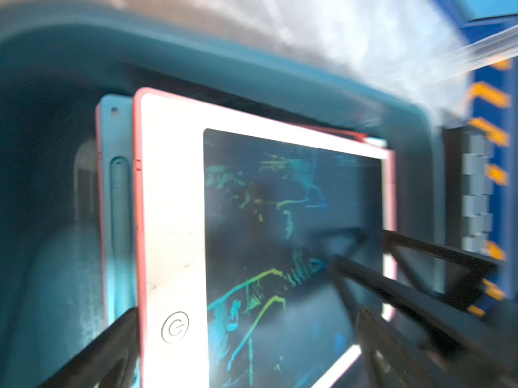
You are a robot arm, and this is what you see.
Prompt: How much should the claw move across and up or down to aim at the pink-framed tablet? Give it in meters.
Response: left by 0.002 metres / up by 0.035 metres

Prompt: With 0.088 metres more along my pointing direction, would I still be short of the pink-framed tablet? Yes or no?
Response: no

